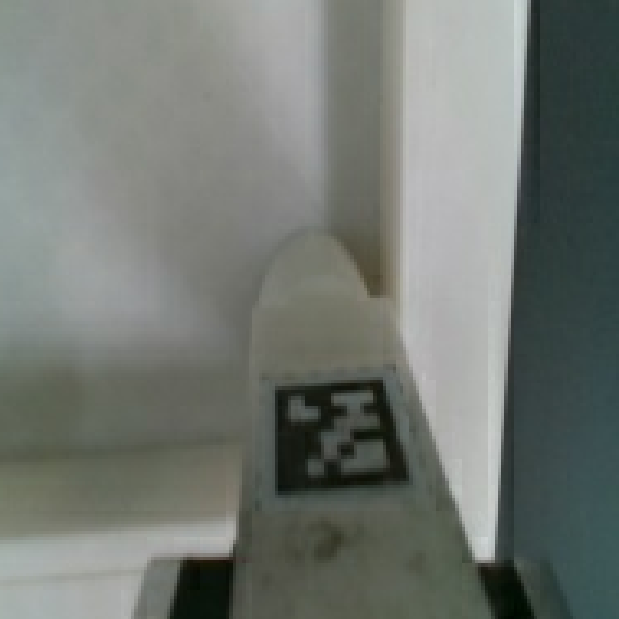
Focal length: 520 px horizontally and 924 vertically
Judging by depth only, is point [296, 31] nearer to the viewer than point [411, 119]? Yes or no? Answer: No
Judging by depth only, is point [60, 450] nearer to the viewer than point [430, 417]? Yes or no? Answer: No
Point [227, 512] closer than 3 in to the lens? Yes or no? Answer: No
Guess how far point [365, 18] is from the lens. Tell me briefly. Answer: Looks like 5.4 in.
